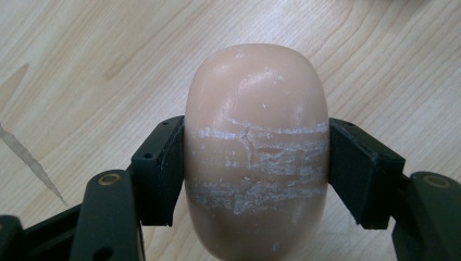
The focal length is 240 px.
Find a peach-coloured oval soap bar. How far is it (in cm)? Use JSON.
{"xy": [257, 134], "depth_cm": 7.4}
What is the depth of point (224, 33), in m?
0.161
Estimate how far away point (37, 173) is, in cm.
17.5
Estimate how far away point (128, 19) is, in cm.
16.6
